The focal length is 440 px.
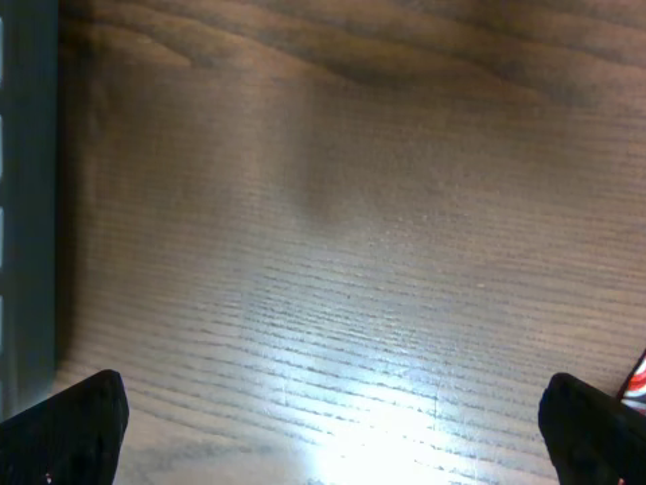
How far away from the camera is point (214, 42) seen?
20.4 cm

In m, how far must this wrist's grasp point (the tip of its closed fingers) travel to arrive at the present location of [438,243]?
0.12

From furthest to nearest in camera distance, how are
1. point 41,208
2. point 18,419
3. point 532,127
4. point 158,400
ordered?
1. point 158,400
2. point 41,208
3. point 532,127
4. point 18,419

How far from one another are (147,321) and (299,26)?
0.16 m

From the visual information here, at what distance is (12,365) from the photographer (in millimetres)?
194

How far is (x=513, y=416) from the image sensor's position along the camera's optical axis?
203 millimetres

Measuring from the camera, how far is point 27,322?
0.671 ft

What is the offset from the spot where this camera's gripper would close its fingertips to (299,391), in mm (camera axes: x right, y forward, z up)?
(-12, 122, -40)

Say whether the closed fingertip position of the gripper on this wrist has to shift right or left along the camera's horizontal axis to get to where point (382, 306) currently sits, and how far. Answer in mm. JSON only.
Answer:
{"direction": "right", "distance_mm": 28}

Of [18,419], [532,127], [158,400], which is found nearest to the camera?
[18,419]

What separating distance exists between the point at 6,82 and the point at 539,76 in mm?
219

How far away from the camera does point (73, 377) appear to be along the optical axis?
0.23 meters

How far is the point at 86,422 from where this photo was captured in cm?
8.4

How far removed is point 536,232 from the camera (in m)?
0.19

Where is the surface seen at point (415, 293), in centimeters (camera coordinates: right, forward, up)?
(4.3, 20.3, -2.3)

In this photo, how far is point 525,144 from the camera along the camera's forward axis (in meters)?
0.19

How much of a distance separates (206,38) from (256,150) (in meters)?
0.06

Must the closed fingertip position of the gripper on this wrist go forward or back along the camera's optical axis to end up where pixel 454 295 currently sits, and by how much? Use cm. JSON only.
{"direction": "forward", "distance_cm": 10.6}

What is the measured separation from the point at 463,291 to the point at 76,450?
0.16m

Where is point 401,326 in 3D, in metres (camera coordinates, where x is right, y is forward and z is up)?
(0.037, 0.206, -0.040)

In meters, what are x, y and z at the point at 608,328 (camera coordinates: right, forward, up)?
(0.128, 0.192, -0.038)

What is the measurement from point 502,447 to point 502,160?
0.14 metres

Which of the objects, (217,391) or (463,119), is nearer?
(463,119)

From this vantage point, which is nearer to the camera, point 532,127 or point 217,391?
point 532,127

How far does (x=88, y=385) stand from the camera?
0.09m

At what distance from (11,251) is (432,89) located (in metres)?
0.19
